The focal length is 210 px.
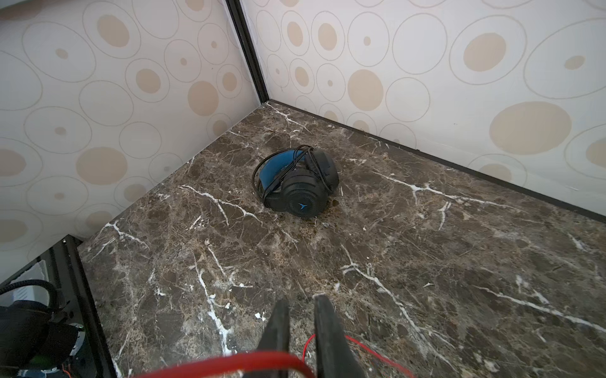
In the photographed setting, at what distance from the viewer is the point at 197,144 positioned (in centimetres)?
75.3

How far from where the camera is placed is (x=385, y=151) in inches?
21.77

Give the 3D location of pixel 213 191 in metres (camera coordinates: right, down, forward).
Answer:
(-0.243, 0.013, 0.580)

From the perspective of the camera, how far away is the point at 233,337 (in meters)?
0.362

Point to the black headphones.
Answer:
(298,186)

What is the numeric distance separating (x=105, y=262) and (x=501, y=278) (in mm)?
806

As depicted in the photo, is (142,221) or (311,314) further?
(142,221)

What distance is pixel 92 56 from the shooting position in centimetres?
49.0

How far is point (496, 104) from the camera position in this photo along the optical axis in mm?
398

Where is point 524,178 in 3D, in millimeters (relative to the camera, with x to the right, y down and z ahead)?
(459, -15, 439)

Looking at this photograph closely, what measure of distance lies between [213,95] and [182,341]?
66.1 centimetres

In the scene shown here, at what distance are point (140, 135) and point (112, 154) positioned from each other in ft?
0.272

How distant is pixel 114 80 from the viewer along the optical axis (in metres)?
0.531

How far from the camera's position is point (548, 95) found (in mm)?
346

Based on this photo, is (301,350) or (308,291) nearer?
(301,350)

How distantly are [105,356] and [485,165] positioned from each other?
2.745ft

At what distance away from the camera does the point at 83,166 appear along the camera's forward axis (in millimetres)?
549

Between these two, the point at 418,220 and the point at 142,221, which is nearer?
the point at 418,220
